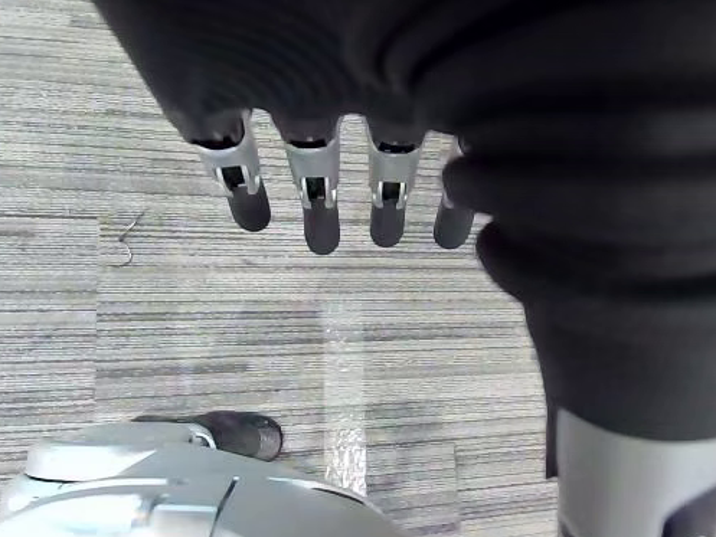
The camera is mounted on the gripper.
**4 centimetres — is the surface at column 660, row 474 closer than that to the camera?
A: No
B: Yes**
A: No

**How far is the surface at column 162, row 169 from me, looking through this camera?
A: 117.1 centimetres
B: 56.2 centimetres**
B: 56.2 centimetres

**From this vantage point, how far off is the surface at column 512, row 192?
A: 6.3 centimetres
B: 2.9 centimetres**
A: 6.3 centimetres

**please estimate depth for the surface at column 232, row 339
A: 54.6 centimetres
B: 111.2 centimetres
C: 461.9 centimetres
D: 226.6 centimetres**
A: 54.6 centimetres

